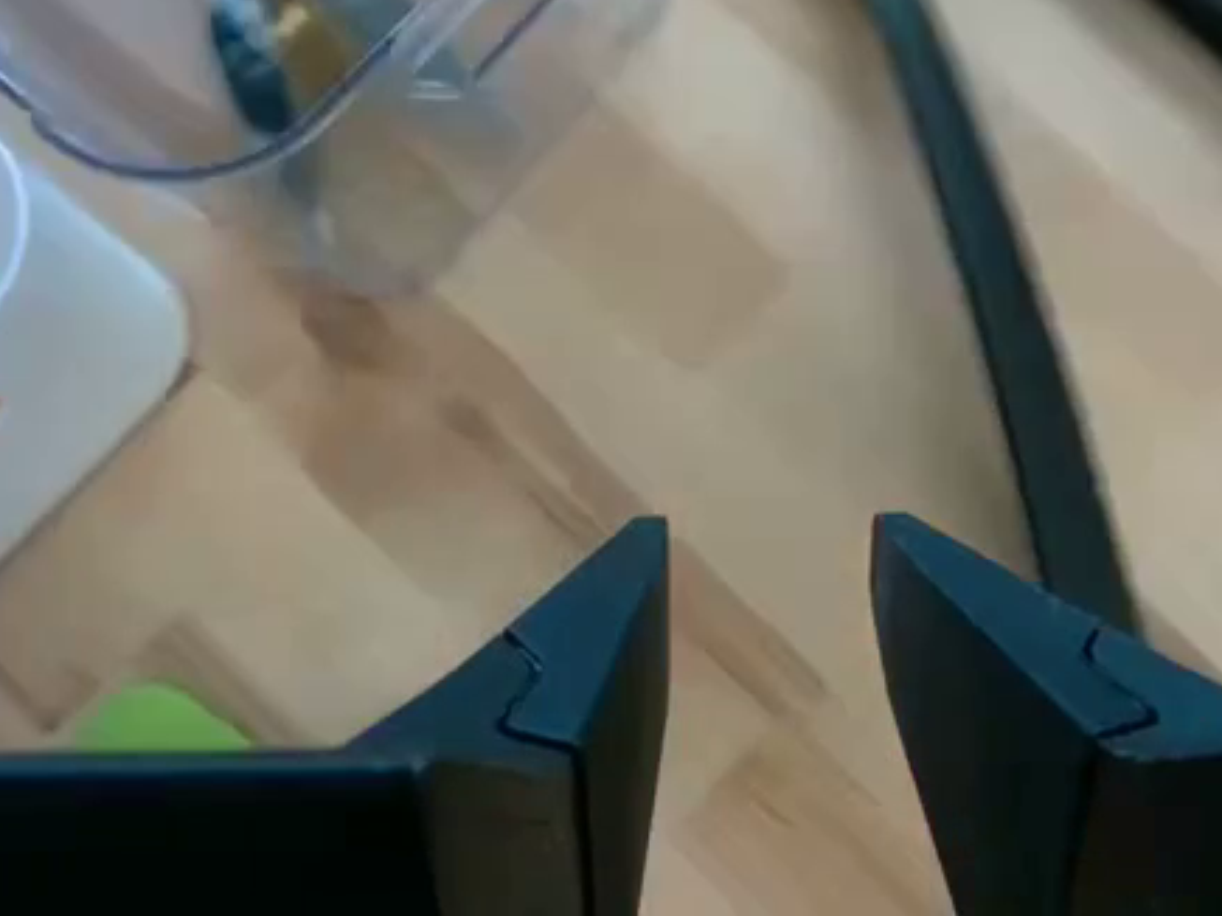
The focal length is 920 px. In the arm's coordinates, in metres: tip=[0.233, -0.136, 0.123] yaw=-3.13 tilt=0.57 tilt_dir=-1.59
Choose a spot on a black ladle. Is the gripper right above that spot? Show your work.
Black ladle: at (945, 147)
Going straight down, the gripper lands at: (729, 583)
Error right in the picture ≈ 0.062 m
Error up in the picture ≈ 0.124 m
Picture right, in the arm's axes = (cos(yaw), sin(yaw)) = (cos(-3.13), sin(-3.13)) = (-1.000, -0.012)
Picture up, in the arm's axes = (-sin(yaw), cos(yaw)) = (0.012, -1.000)
Move = error right · picture right + error up · picture up = 0.062 · (-1.000, -0.012) + 0.124 · (0.012, -1.000) = (-0.061, -0.125) m
Goal = tip + move = (0.233, -0.136) + (-0.061, -0.125) = (0.172, -0.261) m
Distance to move = √((-0.061)² + (-0.125)²) = 0.139 m
Lined up (within 0.02 m)? 0.139 ≥ 0.02, so no
